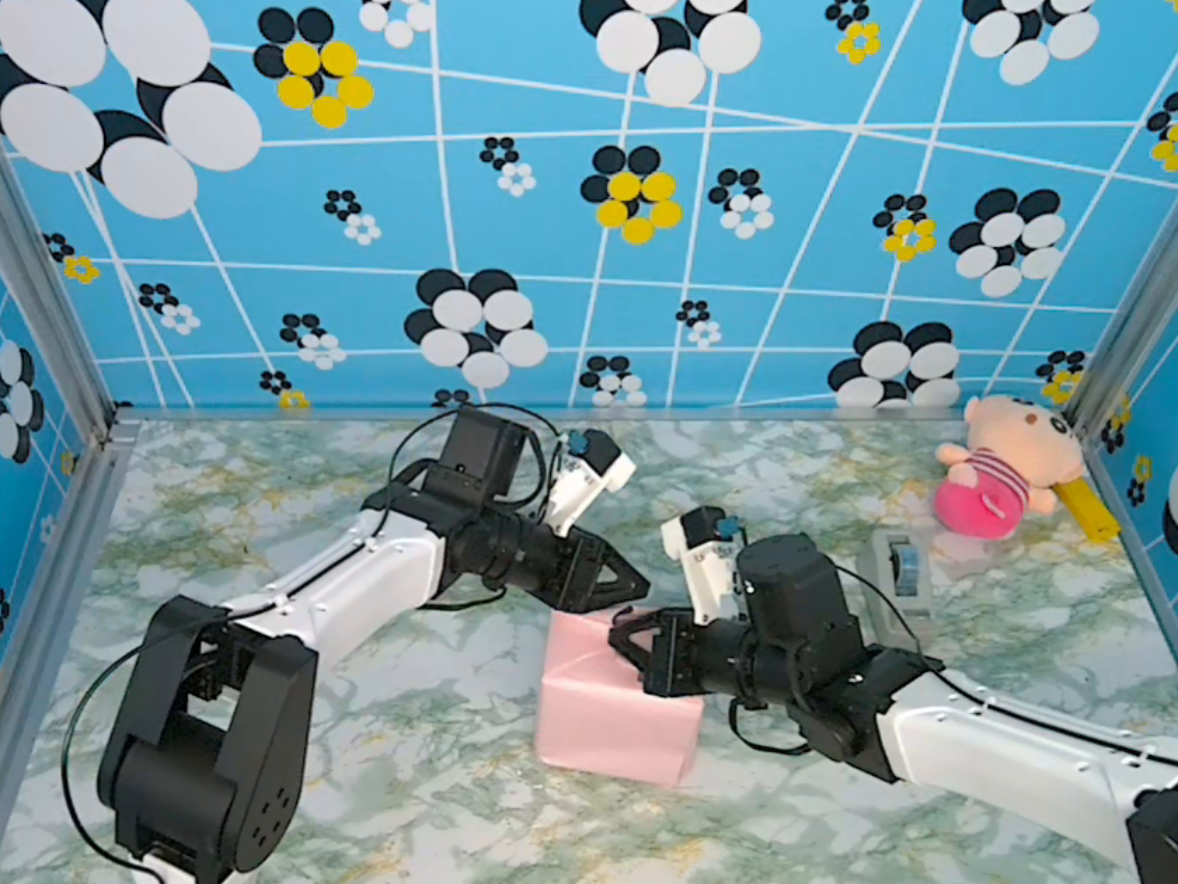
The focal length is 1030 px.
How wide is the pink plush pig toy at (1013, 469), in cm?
15.2
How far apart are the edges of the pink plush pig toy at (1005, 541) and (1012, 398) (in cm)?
16.2
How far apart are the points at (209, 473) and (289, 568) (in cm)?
17.6
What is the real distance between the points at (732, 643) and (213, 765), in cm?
39.7
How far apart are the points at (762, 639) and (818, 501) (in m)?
0.462
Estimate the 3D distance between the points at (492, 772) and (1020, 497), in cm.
61.5
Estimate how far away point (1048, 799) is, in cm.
54.7
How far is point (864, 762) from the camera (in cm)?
66.9
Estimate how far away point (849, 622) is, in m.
0.707
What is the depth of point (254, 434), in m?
1.214
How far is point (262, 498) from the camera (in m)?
1.146
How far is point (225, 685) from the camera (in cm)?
57.6
